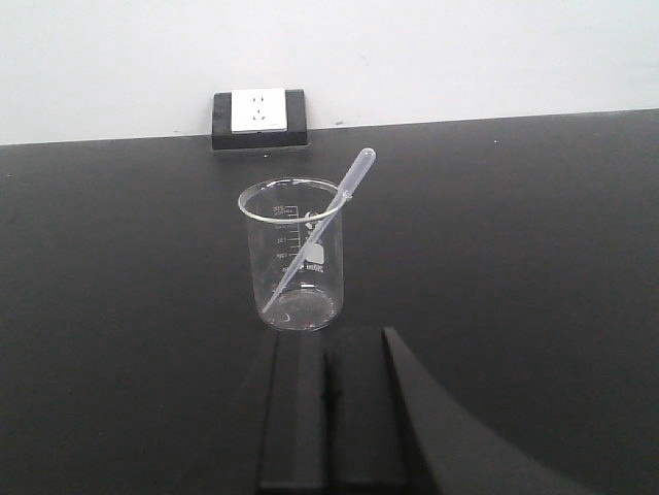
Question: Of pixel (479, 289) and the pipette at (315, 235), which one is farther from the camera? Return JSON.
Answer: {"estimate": "pixel (479, 289)"}

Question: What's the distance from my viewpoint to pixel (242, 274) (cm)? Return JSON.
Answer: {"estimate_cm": 45.3}

